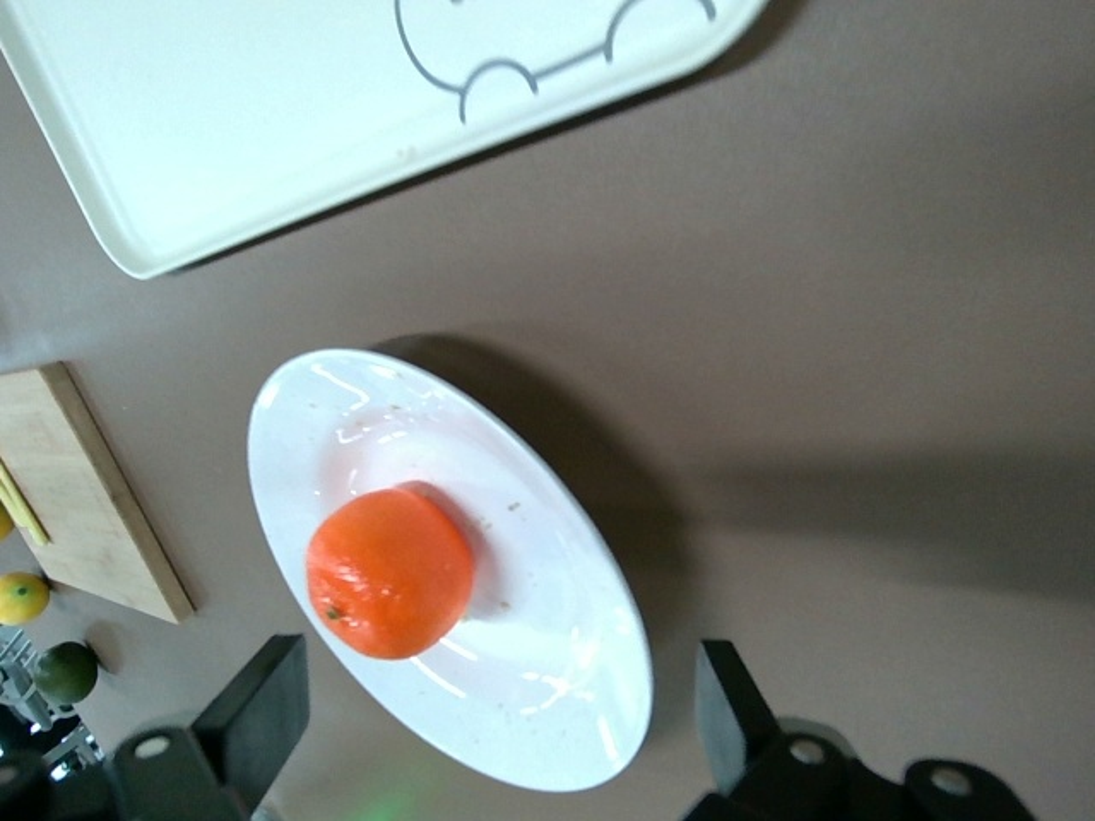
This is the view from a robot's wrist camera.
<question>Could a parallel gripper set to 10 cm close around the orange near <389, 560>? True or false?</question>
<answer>true</answer>
